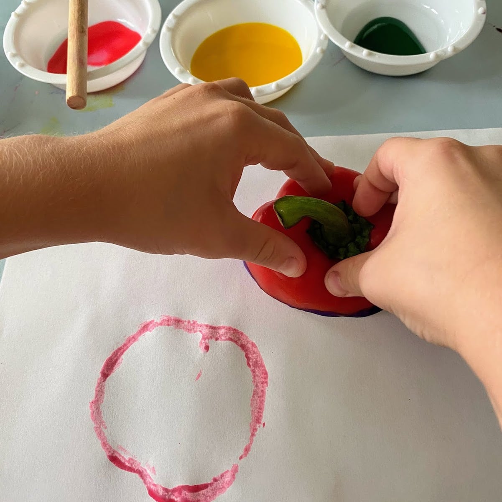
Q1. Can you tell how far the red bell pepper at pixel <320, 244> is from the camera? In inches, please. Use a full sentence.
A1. The estimated depth of the red bell pepper at pixel <320, 244> from the camera is 14.5 in.

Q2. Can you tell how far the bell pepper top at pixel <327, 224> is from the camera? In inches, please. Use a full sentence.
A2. The estimated depth of the bell pepper top at pixel <327, 224> from the camera is 13.8 in.

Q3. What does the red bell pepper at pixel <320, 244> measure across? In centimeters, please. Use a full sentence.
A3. Measured across, the red bell pepper at pixel <320, 244> comes to 7.8 cm.

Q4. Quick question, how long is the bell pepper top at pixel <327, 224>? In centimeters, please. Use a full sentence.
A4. From one end to the other, the bell pepper top at pixel <327, 224> is roughly 5.3 cm.

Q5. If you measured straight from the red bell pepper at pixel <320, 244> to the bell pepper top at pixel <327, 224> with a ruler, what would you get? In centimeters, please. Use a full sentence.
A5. Between the red bell pepper at pixel <320, 244> and the bell pepper top at pixel <327, 224>, the distance is 2.0 cm.

